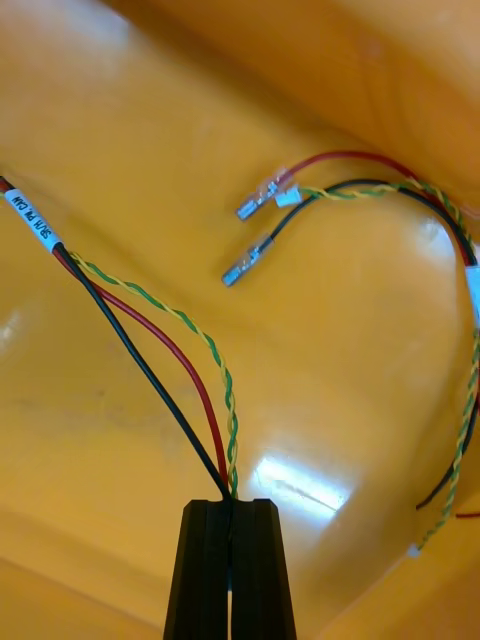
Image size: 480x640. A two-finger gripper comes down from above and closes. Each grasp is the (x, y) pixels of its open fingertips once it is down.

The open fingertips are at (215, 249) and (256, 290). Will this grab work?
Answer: Yes

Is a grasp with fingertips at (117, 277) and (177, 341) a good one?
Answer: No

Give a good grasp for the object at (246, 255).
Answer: [[214, 231], [262, 298]]

